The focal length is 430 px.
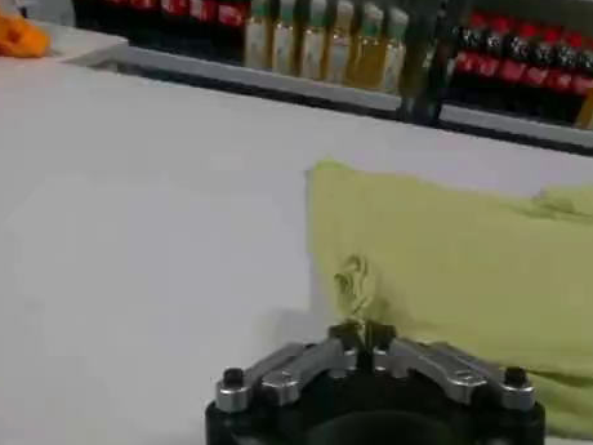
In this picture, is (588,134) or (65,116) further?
(588,134)

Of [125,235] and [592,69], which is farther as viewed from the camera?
[592,69]

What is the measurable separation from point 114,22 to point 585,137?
4.336ft

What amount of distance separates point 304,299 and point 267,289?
0.03 metres

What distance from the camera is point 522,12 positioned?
4.261 ft

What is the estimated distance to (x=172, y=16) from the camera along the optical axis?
1.09 meters

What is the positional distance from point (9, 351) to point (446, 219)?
348 mm

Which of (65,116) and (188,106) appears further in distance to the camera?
(188,106)

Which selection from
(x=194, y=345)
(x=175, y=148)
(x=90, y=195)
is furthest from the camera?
(x=175, y=148)

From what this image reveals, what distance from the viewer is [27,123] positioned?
0.45 metres

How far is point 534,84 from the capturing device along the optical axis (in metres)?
1.13

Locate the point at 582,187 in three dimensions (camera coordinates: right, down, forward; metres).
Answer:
(0.353, -0.043, 0.495)

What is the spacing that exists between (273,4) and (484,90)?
0.61 m

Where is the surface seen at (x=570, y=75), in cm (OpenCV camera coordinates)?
(76.1, -40.9, 111.5)

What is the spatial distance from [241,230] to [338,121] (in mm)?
347

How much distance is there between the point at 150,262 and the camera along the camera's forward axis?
28.6 centimetres

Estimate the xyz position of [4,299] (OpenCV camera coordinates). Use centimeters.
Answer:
(-15.6, 4.2, 24.1)

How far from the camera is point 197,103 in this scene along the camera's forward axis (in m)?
0.59

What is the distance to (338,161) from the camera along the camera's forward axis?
1.586 feet

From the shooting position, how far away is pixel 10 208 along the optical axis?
316mm

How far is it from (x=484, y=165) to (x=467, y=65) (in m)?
0.68

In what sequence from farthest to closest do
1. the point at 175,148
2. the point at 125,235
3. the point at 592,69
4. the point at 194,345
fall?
the point at 592,69 → the point at 175,148 → the point at 125,235 → the point at 194,345

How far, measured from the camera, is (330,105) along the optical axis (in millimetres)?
1323
